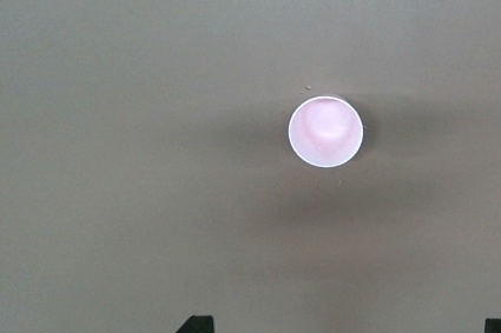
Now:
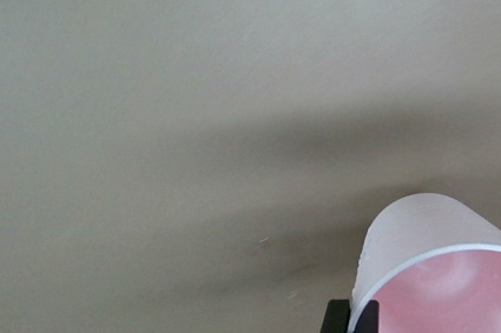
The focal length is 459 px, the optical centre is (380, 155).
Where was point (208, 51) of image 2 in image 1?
out of view
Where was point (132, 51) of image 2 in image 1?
out of view
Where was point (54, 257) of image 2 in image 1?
[196, 82]
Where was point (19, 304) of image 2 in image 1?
[174, 106]
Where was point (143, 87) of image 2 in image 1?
out of view
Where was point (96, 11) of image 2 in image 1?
out of view
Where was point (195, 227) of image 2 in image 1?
[271, 74]
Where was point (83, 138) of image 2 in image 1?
[221, 19]
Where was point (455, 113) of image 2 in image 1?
[411, 28]
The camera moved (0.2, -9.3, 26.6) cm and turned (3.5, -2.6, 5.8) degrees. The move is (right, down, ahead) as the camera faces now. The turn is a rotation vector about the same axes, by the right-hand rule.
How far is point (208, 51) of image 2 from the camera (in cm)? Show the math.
In image 1: out of view, so can't triangulate
Depth ≈ 25.0 cm
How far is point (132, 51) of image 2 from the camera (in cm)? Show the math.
In image 1: out of view, so can't triangulate
Depth ≈ 24.8 cm
